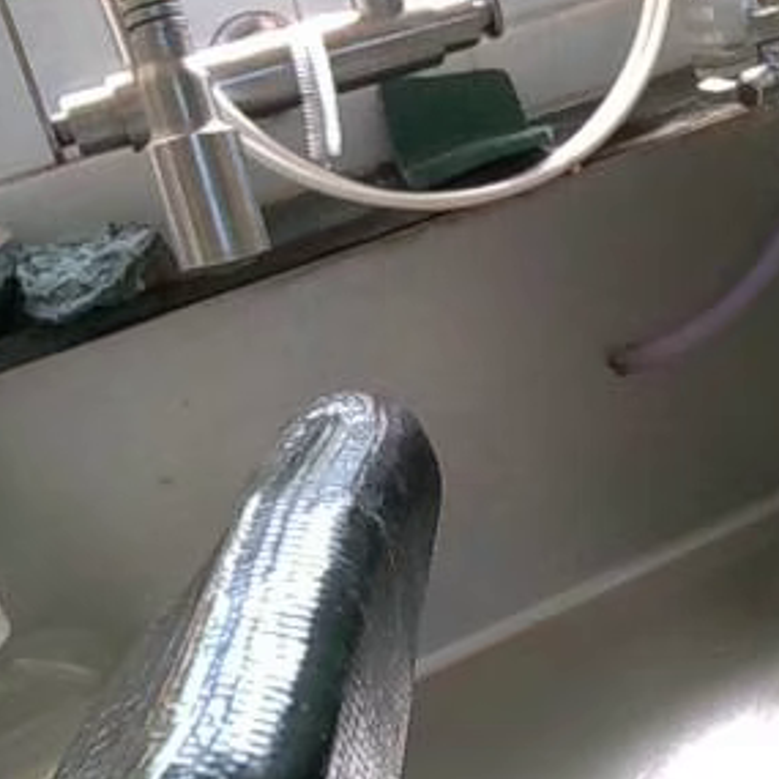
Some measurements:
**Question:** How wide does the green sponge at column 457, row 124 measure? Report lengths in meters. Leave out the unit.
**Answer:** 0.062

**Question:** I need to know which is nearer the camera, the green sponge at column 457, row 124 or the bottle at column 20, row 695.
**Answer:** bottle

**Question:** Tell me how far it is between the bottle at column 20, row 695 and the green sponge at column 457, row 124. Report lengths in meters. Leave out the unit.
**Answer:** 0.296

